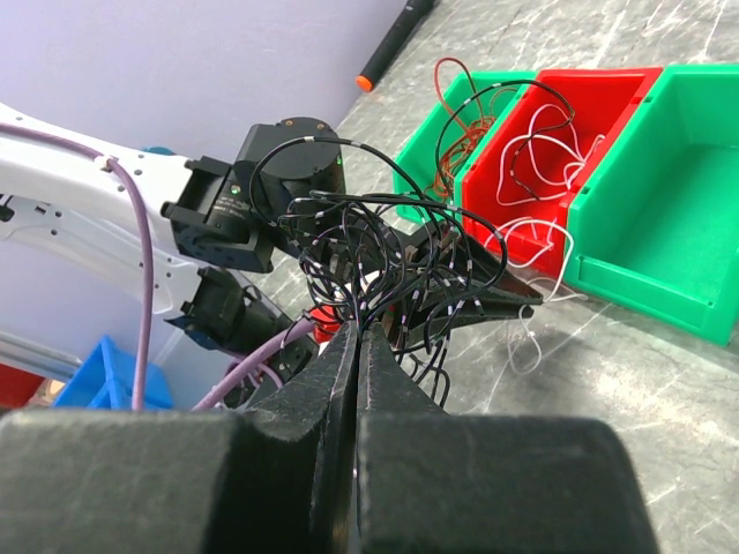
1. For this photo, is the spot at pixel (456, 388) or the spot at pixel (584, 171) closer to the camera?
The spot at pixel (584, 171).
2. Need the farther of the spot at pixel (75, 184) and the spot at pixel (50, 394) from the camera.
The spot at pixel (50, 394).
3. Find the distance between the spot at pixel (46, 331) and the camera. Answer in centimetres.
74.1 cm.
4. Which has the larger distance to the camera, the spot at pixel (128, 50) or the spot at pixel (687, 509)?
The spot at pixel (128, 50).
